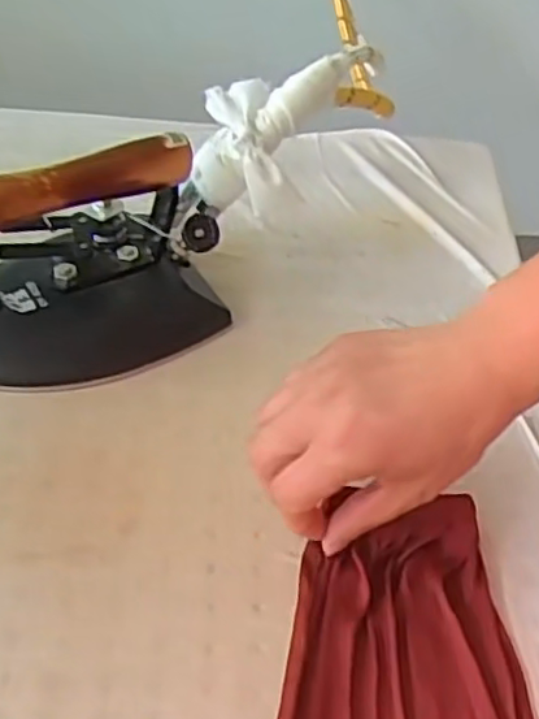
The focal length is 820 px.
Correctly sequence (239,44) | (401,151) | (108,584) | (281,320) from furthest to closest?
(239,44) > (401,151) > (281,320) > (108,584)

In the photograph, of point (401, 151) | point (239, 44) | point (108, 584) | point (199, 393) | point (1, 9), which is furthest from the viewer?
point (239, 44)

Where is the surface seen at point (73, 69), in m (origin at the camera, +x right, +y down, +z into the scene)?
(-0.284, -0.416, 1.225)

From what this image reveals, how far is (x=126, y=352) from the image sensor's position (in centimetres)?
53.3

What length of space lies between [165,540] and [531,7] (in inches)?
36.96

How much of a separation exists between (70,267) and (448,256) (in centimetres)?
28.0

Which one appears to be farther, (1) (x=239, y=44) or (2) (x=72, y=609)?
(1) (x=239, y=44)

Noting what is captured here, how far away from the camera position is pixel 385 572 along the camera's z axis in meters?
0.436

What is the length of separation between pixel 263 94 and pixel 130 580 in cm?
32.8

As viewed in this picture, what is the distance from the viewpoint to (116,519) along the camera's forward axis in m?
0.452

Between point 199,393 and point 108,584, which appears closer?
point 108,584

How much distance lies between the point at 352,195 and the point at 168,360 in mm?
237

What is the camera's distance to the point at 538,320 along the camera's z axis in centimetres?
37.1

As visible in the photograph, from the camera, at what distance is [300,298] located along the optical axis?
1.951 ft

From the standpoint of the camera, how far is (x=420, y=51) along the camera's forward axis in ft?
3.727

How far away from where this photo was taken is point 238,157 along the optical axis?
0.534m

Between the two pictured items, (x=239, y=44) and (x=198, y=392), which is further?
(x=239, y=44)

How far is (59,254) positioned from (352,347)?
21.8cm

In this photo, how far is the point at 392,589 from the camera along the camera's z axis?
1.405 feet

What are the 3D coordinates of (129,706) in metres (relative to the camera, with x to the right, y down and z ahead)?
(-0.067, 0.166, 0.380)

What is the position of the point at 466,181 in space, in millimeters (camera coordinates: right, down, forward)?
(165, -147, 708)

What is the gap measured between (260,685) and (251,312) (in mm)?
265

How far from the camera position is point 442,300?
0.598 metres
